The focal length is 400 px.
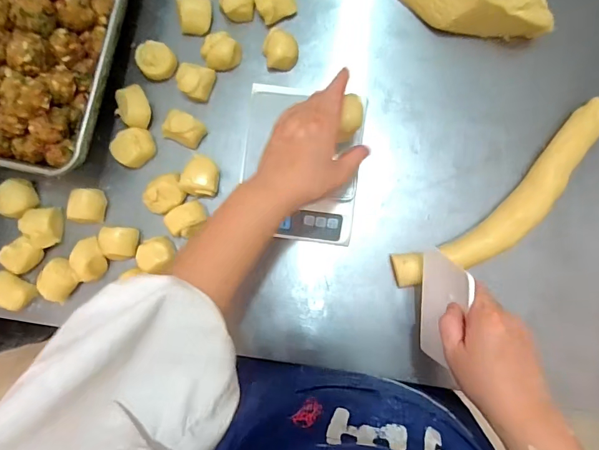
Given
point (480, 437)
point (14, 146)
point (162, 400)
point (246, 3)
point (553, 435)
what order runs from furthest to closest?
point (246, 3), point (14, 146), point (480, 437), point (553, 435), point (162, 400)

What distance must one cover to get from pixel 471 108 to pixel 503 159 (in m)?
0.079

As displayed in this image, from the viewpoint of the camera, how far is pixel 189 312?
278 millimetres

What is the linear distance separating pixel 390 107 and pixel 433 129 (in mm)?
63

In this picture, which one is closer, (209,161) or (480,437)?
(480,437)

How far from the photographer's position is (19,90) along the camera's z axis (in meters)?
0.432

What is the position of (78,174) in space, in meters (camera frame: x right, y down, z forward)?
(-0.293, -0.068, 0.537)

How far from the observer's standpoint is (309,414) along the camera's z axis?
354 millimetres

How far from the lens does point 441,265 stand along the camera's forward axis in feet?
1.433

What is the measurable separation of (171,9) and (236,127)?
0.666 ft

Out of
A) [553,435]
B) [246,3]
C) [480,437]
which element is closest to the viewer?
[553,435]

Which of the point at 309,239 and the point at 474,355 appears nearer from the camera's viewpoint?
the point at 474,355

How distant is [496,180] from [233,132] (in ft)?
1.125

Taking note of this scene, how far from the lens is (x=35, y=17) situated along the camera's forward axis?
0.449 m

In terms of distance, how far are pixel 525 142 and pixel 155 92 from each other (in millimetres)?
488

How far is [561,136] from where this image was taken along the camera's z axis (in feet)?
1.674

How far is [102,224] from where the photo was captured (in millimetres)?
524

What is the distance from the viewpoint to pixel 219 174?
0.531 meters

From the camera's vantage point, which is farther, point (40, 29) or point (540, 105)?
point (540, 105)

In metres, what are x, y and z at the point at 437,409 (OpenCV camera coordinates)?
(0.147, 0.195, 0.429)

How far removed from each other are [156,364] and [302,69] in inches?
16.30

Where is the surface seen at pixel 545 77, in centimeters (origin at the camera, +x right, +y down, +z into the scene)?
(32.5, -19.5, 53.3)

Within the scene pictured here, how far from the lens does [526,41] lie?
54.5 centimetres
